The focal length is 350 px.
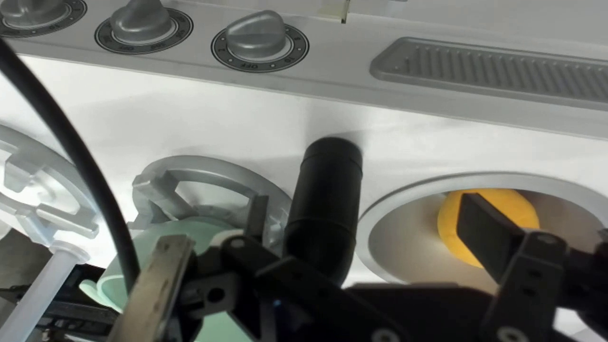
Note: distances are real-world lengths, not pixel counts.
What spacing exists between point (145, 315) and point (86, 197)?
23.5cm

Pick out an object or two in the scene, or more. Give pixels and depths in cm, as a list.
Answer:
- sink (484,180): 19.1 cm

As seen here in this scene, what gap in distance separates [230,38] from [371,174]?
114mm

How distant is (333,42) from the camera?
0.688ft

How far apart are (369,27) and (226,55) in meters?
0.093

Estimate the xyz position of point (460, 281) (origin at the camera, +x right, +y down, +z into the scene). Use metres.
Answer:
(0.129, 0.091, 0.287)

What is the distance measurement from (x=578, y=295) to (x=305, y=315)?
0.090m

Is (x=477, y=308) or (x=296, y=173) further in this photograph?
(x=296, y=173)

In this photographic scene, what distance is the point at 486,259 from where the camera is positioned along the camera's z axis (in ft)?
0.453

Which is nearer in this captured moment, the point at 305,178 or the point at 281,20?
the point at 305,178

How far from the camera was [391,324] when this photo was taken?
7.3 cm

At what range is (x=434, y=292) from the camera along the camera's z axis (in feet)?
0.305

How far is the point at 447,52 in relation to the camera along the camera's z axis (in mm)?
206

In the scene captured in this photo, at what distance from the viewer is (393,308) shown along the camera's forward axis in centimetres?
8.8

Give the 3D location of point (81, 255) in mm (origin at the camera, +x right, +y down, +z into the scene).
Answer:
(-252, 96, 396)

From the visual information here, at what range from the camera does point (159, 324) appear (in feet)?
0.265

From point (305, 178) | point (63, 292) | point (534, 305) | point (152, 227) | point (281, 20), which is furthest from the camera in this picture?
point (63, 292)

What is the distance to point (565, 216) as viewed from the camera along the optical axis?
21.4cm
